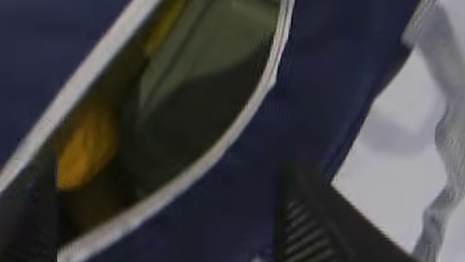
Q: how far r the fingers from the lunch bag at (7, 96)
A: ~0.133 m
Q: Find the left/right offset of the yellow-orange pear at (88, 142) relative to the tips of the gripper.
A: Left: 0.036 m
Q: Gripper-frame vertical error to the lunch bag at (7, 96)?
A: Down: 0.034 m
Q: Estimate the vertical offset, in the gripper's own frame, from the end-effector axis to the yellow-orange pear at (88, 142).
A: Down: 0.101 m
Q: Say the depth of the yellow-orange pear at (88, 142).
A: ~0.340 m
